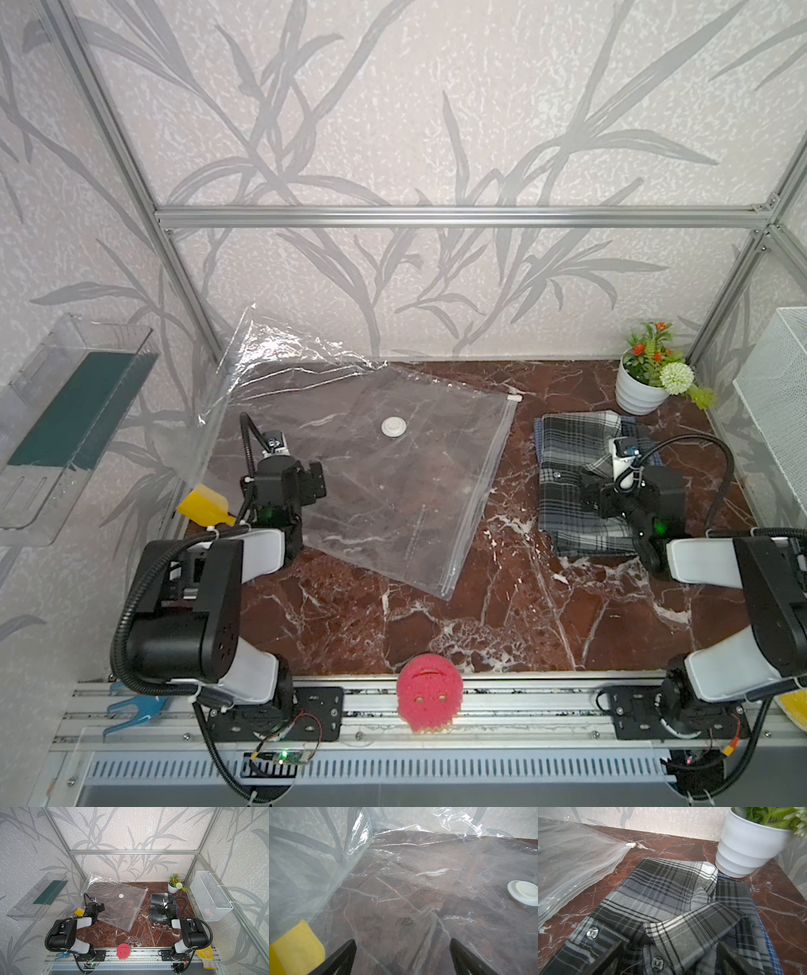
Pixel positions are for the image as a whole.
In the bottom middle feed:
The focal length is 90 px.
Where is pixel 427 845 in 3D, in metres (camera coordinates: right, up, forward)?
(0.079, 0.135, 0.300)

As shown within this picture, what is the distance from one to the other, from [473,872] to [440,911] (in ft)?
0.44

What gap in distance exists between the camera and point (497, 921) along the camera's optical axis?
16.4 centimetres

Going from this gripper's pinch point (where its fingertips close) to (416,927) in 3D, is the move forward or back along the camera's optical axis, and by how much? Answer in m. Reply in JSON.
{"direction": "forward", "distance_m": 0.072}

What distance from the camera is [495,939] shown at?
14.9 cm

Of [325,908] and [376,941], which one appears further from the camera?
[325,908]

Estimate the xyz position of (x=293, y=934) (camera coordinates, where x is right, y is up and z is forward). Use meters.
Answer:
(-0.176, -0.067, 0.150)

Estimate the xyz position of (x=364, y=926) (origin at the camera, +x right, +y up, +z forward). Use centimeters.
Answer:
(-7.2, -6.2, 17.5)

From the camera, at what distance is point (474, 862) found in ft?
0.81

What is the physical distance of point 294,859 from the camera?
0.20 metres

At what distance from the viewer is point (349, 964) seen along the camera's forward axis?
3.35 inches

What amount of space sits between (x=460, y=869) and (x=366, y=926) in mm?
247

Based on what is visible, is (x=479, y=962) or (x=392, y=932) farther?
(x=392, y=932)

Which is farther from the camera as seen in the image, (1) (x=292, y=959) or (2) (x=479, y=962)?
(1) (x=292, y=959)

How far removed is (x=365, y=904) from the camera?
0.20 meters

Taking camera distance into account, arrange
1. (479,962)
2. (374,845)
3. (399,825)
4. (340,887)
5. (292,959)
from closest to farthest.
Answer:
(479,962) → (292,959) → (340,887) → (374,845) → (399,825)

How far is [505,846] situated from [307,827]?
51.8 centimetres

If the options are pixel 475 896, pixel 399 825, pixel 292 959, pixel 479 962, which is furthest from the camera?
pixel 399 825

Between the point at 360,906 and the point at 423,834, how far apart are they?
301 millimetres

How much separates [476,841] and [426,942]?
0.32 m

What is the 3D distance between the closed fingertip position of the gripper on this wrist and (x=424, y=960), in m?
0.07

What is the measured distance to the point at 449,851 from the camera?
0.28 metres

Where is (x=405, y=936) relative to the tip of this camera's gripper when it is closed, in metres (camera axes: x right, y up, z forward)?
(0.005, -0.024, 0.065)

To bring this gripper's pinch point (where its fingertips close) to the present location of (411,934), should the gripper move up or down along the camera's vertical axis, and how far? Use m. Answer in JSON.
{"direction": "down", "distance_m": 0.021}

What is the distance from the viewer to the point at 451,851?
27.4cm

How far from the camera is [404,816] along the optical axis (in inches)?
13.88

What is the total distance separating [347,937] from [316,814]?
0.919 ft
